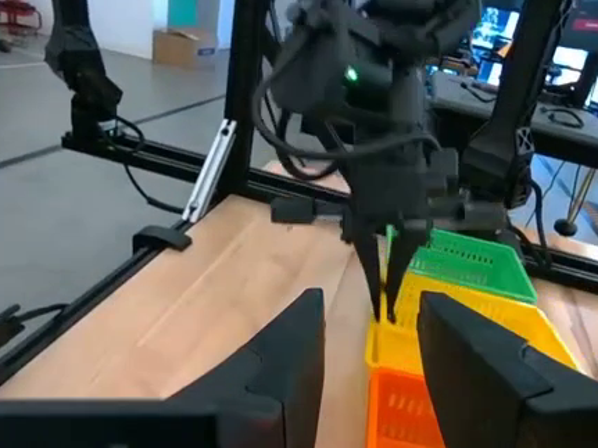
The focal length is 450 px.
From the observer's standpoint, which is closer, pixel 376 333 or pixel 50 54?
pixel 376 333

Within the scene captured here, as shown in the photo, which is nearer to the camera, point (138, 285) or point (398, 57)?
point (398, 57)

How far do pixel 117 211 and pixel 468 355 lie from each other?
229.6 cm

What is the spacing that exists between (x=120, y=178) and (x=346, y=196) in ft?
6.97

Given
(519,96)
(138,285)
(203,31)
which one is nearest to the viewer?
(138,285)

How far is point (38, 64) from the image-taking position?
4.30m

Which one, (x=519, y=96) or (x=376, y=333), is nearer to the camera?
(x=376, y=333)

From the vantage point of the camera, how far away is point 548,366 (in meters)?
0.07

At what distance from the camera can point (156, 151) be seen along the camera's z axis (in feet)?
2.33

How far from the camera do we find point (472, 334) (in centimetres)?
7.8

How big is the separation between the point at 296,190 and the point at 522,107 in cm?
32.3

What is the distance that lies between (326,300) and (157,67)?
198.16 inches

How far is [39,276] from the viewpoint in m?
1.70

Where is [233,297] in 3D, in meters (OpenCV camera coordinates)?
(-0.064, 0.073, 0.455)

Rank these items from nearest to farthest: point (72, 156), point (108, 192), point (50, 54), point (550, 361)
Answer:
point (550, 361) < point (50, 54) < point (108, 192) < point (72, 156)

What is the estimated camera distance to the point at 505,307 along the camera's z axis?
0.40 m

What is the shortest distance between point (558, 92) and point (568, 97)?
26 mm

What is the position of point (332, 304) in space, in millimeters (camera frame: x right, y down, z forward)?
(36, 84, 467)

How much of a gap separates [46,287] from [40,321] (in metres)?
1.42

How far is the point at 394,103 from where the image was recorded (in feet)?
1.07

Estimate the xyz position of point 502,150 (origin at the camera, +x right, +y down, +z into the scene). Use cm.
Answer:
(25.1, -9.0, 53.4)

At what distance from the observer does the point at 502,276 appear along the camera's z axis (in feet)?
1.57

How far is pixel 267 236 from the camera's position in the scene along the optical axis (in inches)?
22.59
